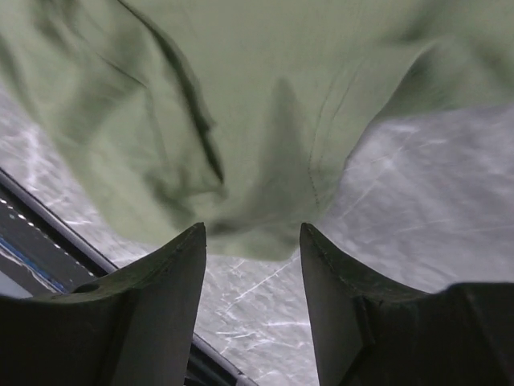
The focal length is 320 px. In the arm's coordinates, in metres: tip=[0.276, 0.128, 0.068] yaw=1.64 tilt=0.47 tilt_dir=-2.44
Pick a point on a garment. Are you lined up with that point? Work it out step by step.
Garment: pixel (220, 112)
Where the gripper would land: (277, 186)
Offset right in the picture ≈ -0.034 m
Offset up in the picture ≈ 0.041 m
Picture right, in the arm's axes = (cos(yaw), sin(yaw)) = (cos(1.64), sin(1.64)) = (-0.069, 0.998)
Picture up, in the arm's axes = (-sin(yaw), cos(yaw)) = (-0.998, -0.069)
Move = offset right · picture right + offset up · picture up = -0.034 · (-0.069, 0.998) + 0.041 · (-0.998, -0.069) = (-0.039, -0.037) m
Goal = tip + move = (0.276, 0.128) + (-0.039, -0.037) = (0.237, 0.091) m
Distance to move = √((-0.039)² + (-0.037)²) = 0.054 m
Lined up (within 0.02 m)? 0.054 ≥ 0.02, so no
